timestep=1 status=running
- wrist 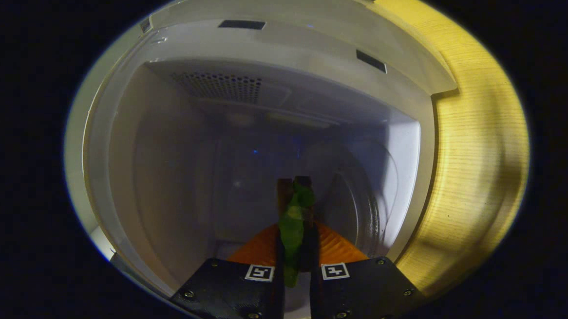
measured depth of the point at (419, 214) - 9.6 centimetres
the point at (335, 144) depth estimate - 19.3 centimetres
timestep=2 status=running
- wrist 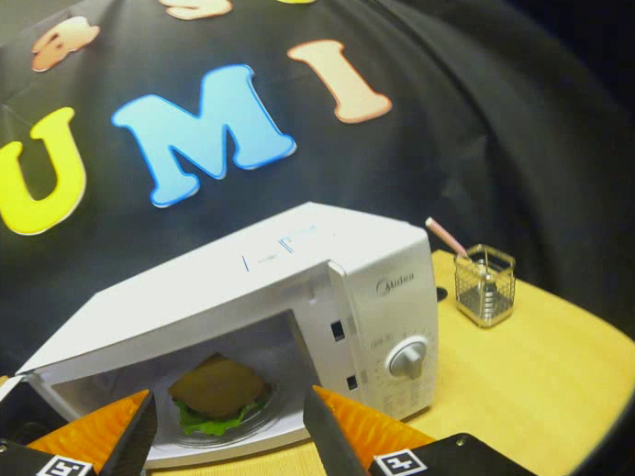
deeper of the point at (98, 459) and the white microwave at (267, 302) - the white microwave at (267, 302)
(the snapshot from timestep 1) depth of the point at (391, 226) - 10.2 centimetres
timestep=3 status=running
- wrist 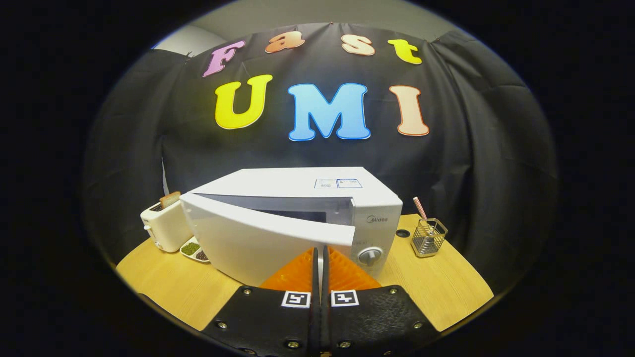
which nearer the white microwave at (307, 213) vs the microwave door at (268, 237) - the microwave door
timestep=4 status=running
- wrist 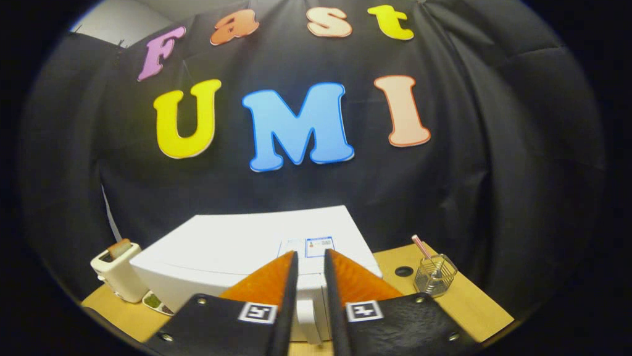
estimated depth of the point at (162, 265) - 21.5 centimetres
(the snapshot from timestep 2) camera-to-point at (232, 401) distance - 29.3 centimetres
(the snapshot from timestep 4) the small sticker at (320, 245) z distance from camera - 29.5 centimetres
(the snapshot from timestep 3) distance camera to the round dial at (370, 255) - 23.4 centimetres
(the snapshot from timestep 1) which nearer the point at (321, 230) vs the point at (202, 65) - the point at (202, 65)
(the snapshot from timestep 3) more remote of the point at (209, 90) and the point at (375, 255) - the point at (209, 90)
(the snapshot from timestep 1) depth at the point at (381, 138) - 13.2 centimetres
